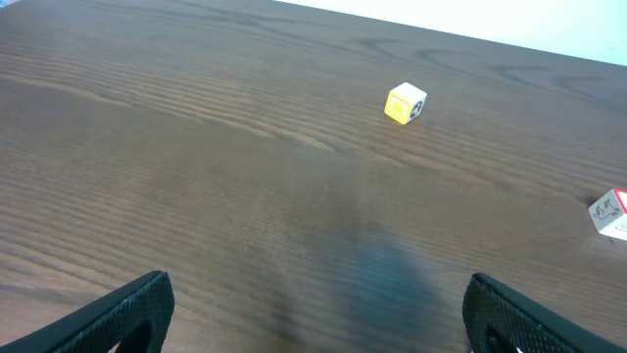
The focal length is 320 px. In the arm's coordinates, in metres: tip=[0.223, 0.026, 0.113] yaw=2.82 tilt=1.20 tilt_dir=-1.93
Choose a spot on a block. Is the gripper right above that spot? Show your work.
Block: pixel (608, 210)
Going straight down, the gripper lands: below the picture
Error right in the picture ≈ 0.266 m
Error up in the picture ≈ 0.125 m
Picture right, in the arm's axes = (cos(yaw), sin(yaw)) = (cos(2.82), sin(2.82)) = (-0.949, 0.316)
Picture up, in the arm's axes = (-sin(yaw), cos(yaw)) = (-0.316, -0.949)
Move = error right × picture right + error up × picture up = 0.266 × (-0.949, 0.316) + 0.125 × (-0.316, -0.949) = (-0.292, -0.035) m
Goal = tip + move = (0.223, 0.026) + (-0.292, -0.035) = (-0.069, -0.009) m
Length of the move = √((-0.292)² + (-0.035)²) = 0.294 m
Lined up (within 0.02 m)? 0.294 ≥ 0.02, so no
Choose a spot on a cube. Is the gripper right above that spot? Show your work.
Cube: pixel (408, 97)
Going straight down, the gripper lands: below the picture
Error right in the picture ≈ 0.108 m
Error up in the picture ≈ 0.254 m
Picture right, in the arm's axes = (cos(yaw), sin(yaw)) = (cos(2.82), sin(2.82)) = (-0.949, 0.316)
Picture up, in the arm's axes = (-sin(yaw), cos(yaw)) = (-0.316, -0.949)
Move = error right × picture right + error up × picture up = 0.108 × (-0.949, 0.316) + 0.254 × (-0.316, -0.949) = (-0.183, -0.207) m
Goal = tip + move = (0.223, 0.026) + (-0.183, -0.207) = (0.040, -0.181) m
Length of the move = √((-0.183)² + (-0.207)²) = 0.276 m
Lined up (within 0.02 m)? 0.276 ≥ 0.02, so no
